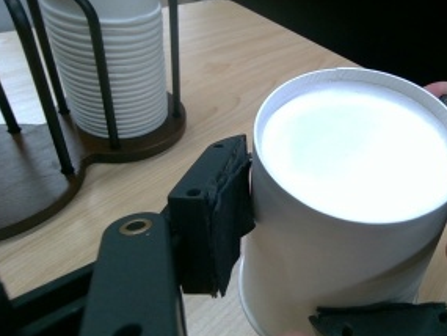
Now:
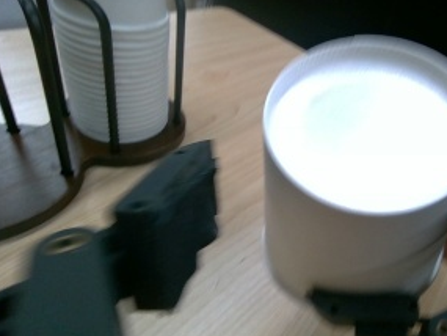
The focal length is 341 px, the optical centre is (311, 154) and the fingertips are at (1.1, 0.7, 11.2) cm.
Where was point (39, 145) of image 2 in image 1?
[40, 143]
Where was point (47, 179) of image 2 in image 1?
[48, 177]
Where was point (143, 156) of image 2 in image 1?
[144, 151]
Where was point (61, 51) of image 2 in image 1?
[54, 48]
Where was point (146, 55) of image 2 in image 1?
[139, 48]
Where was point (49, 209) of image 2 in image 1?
[50, 207]
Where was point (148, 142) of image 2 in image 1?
[148, 136]
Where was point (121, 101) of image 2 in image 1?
[117, 96]
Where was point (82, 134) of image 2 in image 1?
[82, 131]
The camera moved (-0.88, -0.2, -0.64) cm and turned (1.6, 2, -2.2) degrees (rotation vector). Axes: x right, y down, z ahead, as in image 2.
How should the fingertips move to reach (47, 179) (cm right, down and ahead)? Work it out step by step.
Same point in image 1: (48, 177)
Lens distortion: small
Corrected for the turn = (48, 177) rotated by (-1.6, -2, 2.2) degrees = (27, 177)
Shift in x = 27 - 47 = -20 px
Pixels from centre = 27 - 311 = -284 px
Depth = (focal length · move right - pixels from centre · move ahead) / shift = (341 · (-0.88) - (-284) · (-0.64)) / (-20) = (-300.08 - 181.76) / (-20) = -481.84 / (-20) = 24.1 cm
Right of the camera ≈ -18.9 cm
Down from the camera ≈ 1.8 cm
From the fingertips = (right, down, depth) - fingertips = (-18.9, 1.8, 24.1) - (1.1, 0.7, 11.2) = (-20.0, 1.1, 12.9) cm
Between the fingers? no
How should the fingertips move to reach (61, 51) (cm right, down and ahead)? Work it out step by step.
Same point in image 1: (54, 48)
Lens distortion: small
Corrected for the turn = (54, 48) rotated by (-1.6, -2, 2.2) degrees = (41, 45)
Shift in x = 41 - 61 = -20 px
Pixels from centre = 41 - 311 = -270 px
Depth = (focal length · move right - pixels from centre · move ahead) / shift = (341 · (-0.88) - (-270) · (-0.64)) / (-20) = (-300.08 - 172.8) / (-20) = -472.88 / (-20) = 23.6 cm
Right of the camera ≈ -17.5 cm
Down from the camera ≈ -7.3 cm
From the fingertips = (right, down, depth) - fingertips = (-17.5, -7.3, 23.6) - (1.1, 0.7, 11.2) = (-18.6, -8.0, 12.4) cm
Between the fingers? no
